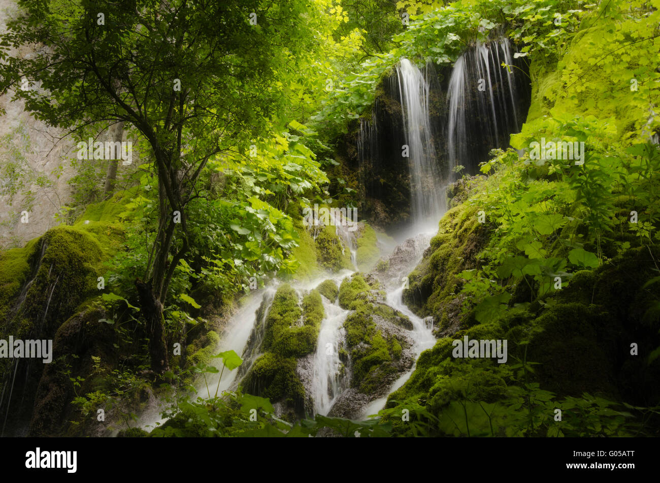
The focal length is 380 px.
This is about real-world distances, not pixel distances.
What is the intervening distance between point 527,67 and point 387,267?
560 centimetres

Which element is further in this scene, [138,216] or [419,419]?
[138,216]

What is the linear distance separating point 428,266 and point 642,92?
11.0 ft

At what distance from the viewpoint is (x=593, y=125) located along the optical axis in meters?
3.87

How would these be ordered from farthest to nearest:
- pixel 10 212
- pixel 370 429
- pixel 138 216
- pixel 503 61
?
pixel 10 212
pixel 503 61
pixel 138 216
pixel 370 429

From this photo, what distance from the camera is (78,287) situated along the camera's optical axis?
5.42m

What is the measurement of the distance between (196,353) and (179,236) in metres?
1.72

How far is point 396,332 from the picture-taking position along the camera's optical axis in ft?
17.1

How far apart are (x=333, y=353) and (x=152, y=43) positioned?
4121mm

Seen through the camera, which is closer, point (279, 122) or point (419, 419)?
point (419, 419)

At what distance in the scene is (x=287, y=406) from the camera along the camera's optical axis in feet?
15.3

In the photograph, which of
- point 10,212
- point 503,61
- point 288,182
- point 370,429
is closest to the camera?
point 370,429

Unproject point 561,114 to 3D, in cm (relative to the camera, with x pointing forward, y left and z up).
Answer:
(416, -252, 139)

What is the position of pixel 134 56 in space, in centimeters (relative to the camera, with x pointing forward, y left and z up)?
(368, 189, 178)

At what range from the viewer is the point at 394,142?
973 centimetres

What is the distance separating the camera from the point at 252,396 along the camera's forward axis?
2258 millimetres

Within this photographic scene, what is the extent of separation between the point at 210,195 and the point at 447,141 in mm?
6009

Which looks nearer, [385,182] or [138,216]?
[138,216]

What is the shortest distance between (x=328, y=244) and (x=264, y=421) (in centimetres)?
569

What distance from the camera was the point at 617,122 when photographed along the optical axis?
4754 mm

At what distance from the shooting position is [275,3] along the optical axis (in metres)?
4.35

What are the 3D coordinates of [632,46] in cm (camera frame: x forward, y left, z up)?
(368, -292, 187)

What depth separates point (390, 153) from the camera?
9.80 m
